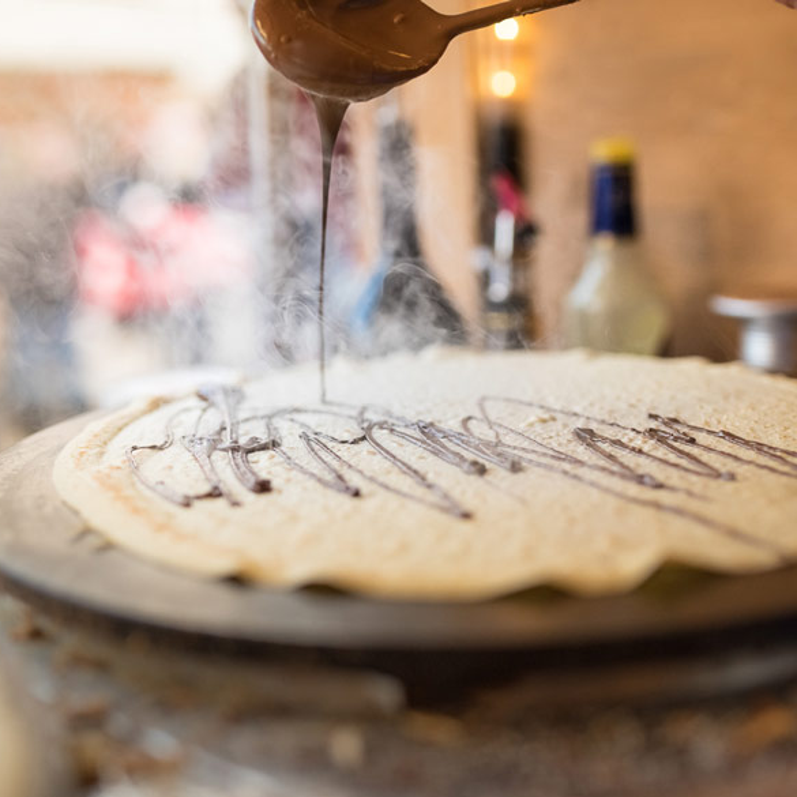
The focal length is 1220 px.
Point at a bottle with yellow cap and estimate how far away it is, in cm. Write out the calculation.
Position in the image: (615, 267)
Edges: (612, 139), (617, 352)
Size in pixels = √((617 − 612)² + (352 − 139)²) = 213 px
Actual size ≈ 14.8 cm
Distance = focal length × actual size ÷ size in pixels = 1220 × 14.8 ÷ 213 = 84.8 cm
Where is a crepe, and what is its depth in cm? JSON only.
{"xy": [496, 473], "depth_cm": 54.0}
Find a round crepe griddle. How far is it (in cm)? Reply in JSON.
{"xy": [522, 620], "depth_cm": 41.7}
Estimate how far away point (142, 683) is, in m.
0.432
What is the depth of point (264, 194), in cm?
103.0
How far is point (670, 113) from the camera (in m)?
0.937
